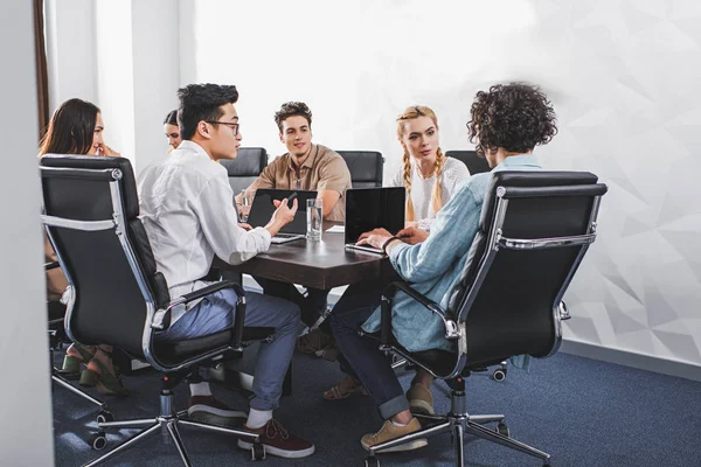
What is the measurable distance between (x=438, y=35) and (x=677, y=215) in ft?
6.40

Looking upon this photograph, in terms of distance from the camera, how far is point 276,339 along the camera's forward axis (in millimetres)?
2555

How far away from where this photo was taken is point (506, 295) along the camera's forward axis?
210cm

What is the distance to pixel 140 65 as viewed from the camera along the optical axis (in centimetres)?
583

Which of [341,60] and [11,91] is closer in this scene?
[11,91]

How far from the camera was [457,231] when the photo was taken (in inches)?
82.3

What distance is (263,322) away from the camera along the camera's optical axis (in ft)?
8.16

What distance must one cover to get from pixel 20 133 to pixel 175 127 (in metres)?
3.66

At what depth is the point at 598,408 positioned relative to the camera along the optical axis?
3152mm

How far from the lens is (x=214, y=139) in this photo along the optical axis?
250 cm

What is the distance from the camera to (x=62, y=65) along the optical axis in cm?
586

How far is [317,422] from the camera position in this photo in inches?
114

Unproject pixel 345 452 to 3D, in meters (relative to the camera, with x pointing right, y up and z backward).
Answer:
(-0.02, -0.88, -2.61)

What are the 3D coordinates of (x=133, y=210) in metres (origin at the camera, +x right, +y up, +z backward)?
(-0.68, 0.07, -2.04)

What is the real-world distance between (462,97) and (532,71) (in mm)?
515

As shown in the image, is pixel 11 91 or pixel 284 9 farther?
pixel 284 9

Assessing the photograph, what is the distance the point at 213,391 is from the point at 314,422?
2.03 ft

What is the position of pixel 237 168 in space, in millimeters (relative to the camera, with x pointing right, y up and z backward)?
(-751, 432, -4348)

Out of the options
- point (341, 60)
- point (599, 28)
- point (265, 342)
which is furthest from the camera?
point (341, 60)

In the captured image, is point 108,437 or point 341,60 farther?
point 341,60

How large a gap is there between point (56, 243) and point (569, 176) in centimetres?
171

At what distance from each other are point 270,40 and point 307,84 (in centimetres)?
57

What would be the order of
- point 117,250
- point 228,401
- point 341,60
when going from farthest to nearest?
point 341,60 > point 228,401 > point 117,250
